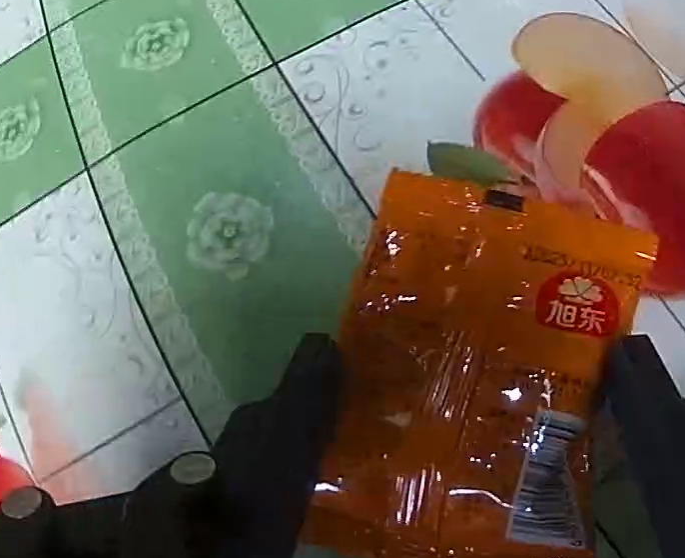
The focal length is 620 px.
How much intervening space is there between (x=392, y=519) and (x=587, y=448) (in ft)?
0.131

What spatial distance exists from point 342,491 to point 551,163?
0.313ft

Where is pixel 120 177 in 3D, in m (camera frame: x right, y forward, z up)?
(-0.061, 0.157, 0.025)

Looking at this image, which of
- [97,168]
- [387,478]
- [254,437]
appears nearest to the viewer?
[254,437]

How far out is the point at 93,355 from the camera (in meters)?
0.143

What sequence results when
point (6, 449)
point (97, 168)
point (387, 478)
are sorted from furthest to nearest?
1. point (97, 168)
2. point (6, 449)
3. point (387, 478)

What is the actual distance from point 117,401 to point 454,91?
0.386ft

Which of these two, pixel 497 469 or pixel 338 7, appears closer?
pixel 497 469

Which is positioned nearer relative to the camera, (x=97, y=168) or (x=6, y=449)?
(x=6, y=449)

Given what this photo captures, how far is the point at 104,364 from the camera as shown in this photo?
142 mm

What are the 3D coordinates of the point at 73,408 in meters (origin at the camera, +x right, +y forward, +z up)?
(-0.067, 0.139, -0.033)

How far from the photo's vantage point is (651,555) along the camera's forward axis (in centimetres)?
11.7

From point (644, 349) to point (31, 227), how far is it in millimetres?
153

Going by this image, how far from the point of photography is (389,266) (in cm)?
12.0

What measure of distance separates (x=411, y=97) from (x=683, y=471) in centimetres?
11.7

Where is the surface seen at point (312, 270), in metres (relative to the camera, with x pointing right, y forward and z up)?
(-0.007, 0.145, 0.002)

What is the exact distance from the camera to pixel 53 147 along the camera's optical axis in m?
0.162

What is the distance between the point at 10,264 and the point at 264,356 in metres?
0.078

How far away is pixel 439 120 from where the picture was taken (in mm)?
155

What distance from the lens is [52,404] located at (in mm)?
140

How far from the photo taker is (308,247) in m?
0.147

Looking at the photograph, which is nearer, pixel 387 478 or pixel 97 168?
pixel 387 478

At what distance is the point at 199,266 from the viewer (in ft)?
0.484
